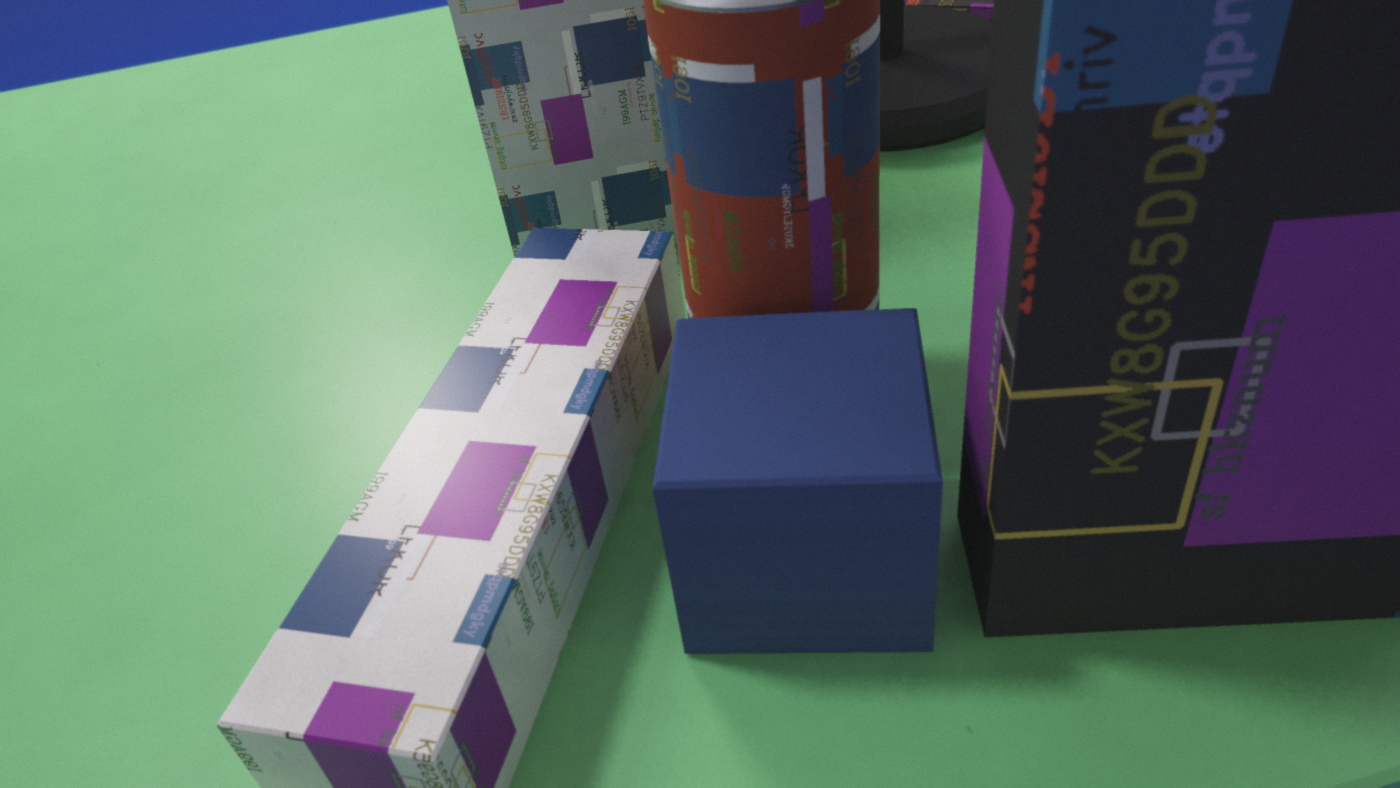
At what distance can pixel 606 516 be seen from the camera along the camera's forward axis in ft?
0.926

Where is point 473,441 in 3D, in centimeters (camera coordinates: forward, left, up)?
(26.1, 5.6, -1.2)

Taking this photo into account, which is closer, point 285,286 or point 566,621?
point 566,621

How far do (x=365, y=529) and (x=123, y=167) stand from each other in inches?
13.80

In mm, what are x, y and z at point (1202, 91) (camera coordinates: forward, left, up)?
(158, -76, 45)

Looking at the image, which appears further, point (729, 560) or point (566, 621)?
point (566, 621)

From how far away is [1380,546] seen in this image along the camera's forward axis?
22.2cm

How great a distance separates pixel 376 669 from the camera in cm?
21.1

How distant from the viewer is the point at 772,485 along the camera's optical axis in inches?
8.34

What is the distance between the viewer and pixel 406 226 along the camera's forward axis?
425 mm

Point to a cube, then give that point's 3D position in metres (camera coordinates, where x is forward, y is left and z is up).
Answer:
(800,484), at (0.211, -0.020, -0.018)

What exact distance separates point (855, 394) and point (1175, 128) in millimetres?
87

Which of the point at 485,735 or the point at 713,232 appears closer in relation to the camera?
the point at 485,735

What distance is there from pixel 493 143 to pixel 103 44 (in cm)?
279.0

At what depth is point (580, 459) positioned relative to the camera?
26.0cm

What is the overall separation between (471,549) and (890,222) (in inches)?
8.64

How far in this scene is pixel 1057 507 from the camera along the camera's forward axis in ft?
0.712

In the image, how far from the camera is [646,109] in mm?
355
